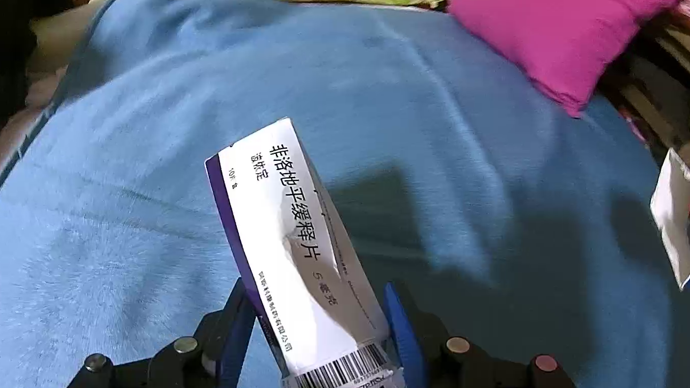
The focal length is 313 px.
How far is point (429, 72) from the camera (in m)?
0.32
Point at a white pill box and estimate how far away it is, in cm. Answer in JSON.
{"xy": [298, 264], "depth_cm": 10.1}
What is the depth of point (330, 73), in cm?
31.9
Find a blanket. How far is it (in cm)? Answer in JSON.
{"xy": [124, 213], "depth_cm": 20.2}
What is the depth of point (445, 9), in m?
0.62
